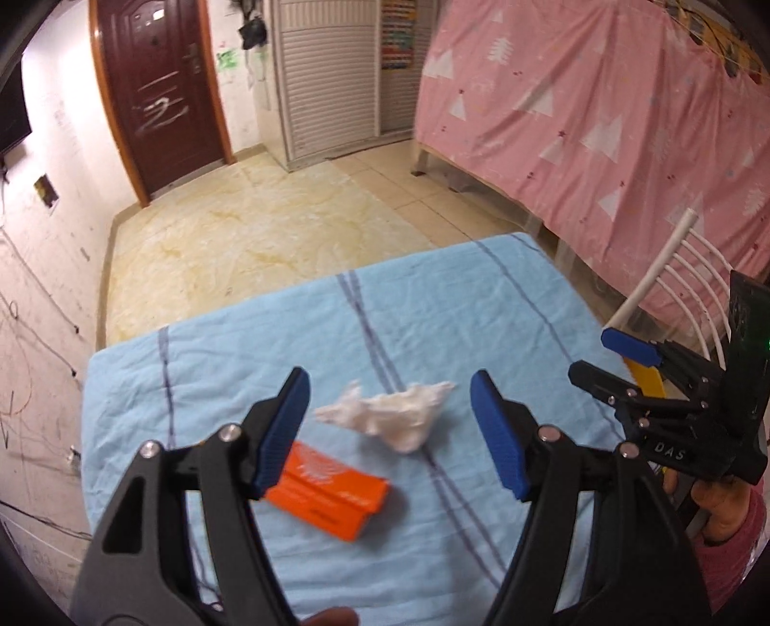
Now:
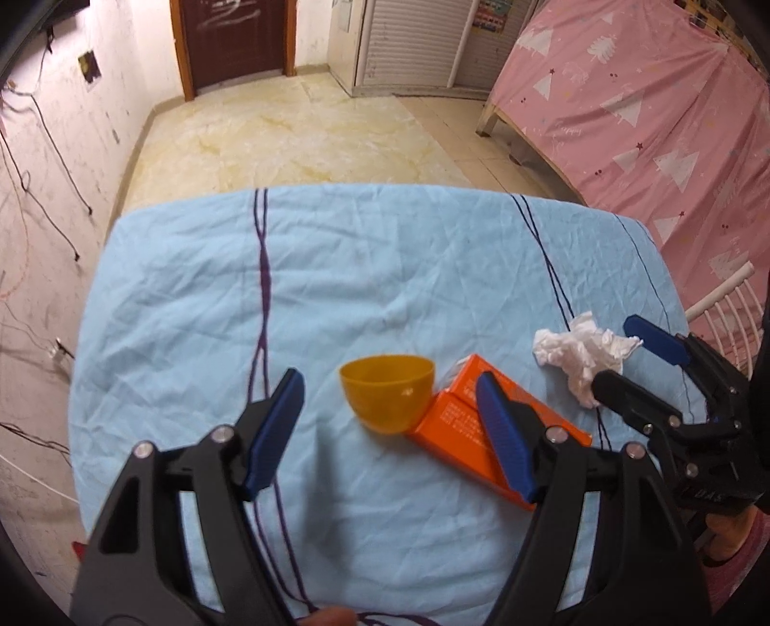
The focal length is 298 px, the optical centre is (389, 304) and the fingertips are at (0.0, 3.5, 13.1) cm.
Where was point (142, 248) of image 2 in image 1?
[105, 380]
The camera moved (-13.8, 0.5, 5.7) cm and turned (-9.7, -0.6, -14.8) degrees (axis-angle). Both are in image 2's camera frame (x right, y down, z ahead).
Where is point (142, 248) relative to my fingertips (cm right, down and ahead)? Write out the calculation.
Match in image 1: (105, 380)
Lens distortion: too large to triangulate
Depth ≈ 14.9 cm
Right of the camera ≈ -17.1 cm
Down from the camera ≈ -3.8 cm
Offset = (right, down, depth) - fingertips = (-17.1, -3.8, 14.9) - (0.0, 3.5, 13.1) = (-17.1, -7.3, 1.8) cm
Would the fingertips close on that exact spot? no
